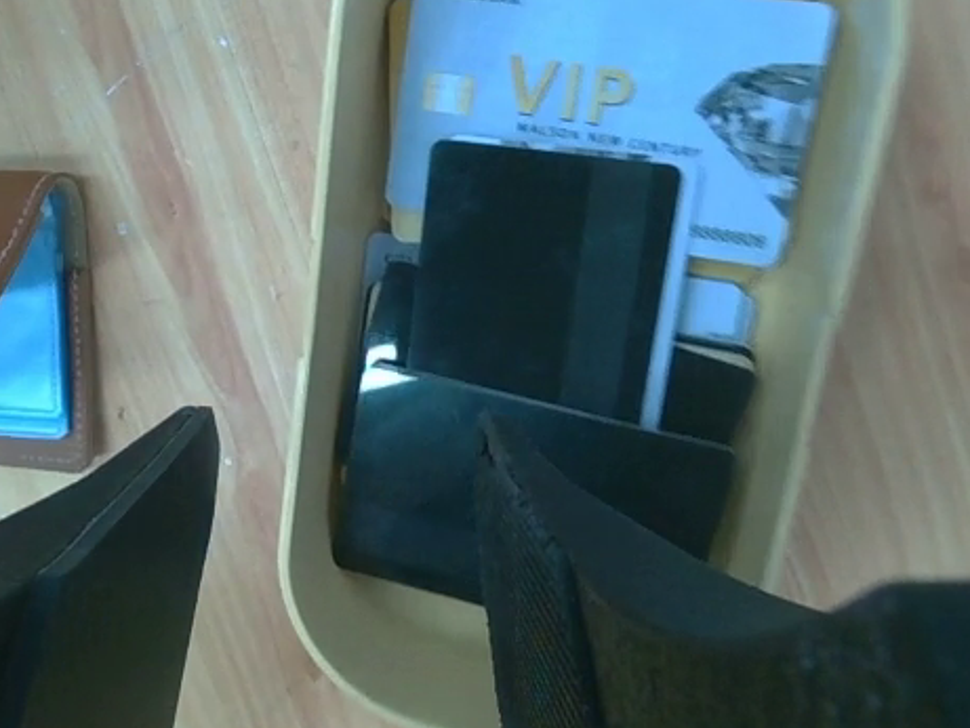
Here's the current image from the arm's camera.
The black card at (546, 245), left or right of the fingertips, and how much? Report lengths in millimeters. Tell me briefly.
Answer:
Best guess: 43mm to the right.
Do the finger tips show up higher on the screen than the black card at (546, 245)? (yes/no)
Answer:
No.
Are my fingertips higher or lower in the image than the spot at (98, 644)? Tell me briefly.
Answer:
In the image, the fingertips appear higher than the spot at (98, 644).
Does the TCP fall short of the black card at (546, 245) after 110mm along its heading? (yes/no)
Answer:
No
